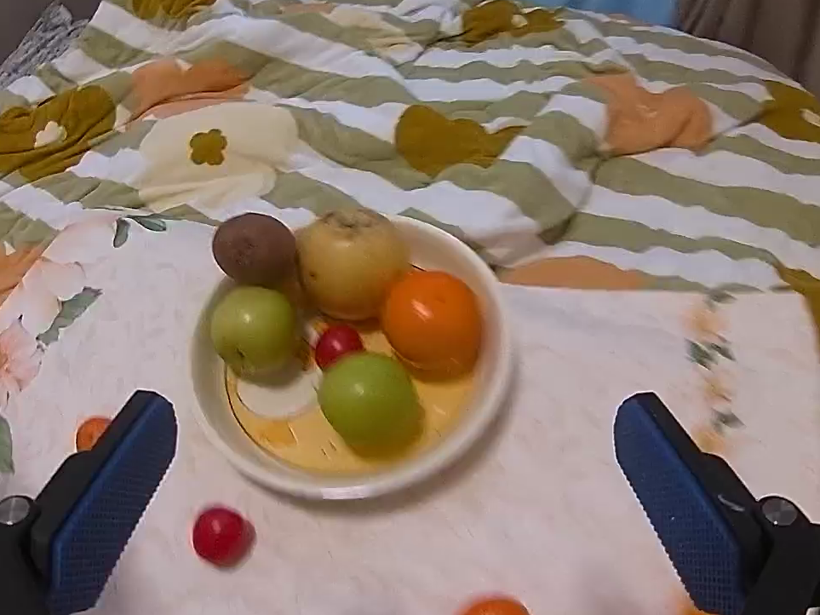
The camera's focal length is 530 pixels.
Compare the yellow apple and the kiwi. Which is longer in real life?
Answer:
the yellow apple
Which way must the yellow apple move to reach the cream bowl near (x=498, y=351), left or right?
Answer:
right
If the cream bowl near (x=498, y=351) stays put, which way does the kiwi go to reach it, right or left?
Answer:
right
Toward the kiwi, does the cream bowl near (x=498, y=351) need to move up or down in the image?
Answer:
up
